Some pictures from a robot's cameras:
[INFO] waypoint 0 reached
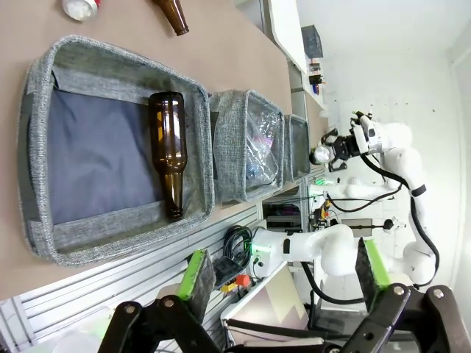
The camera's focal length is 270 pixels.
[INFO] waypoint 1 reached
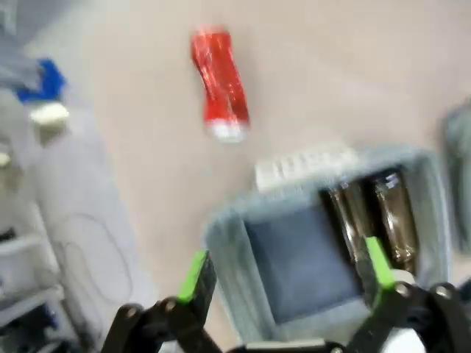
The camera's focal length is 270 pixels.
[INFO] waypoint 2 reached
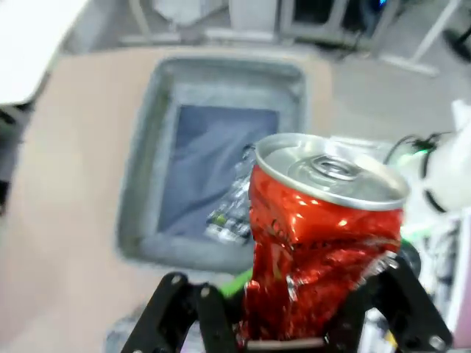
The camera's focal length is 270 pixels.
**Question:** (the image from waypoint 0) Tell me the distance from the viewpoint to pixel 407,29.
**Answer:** 222.6 cm.

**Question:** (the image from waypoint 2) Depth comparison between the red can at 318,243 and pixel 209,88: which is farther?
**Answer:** Pixel 209,88.

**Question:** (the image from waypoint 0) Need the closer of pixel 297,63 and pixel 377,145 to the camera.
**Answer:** Pixel 377,145.

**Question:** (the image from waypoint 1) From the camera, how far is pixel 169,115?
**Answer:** 36.0 cm.

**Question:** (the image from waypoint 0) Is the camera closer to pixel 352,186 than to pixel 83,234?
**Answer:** No.

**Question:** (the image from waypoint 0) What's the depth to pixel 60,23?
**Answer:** 24.8 cm.

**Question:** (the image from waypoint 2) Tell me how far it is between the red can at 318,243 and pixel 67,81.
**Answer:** 58.0 cm.

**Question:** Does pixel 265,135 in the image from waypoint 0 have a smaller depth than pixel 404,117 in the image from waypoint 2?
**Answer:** Yes.

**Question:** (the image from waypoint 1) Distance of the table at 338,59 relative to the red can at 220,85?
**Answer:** 17.3 cm.

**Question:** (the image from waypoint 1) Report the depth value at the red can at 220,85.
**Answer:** 30.7 cm.

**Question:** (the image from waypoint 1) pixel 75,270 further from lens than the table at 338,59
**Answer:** Yes.

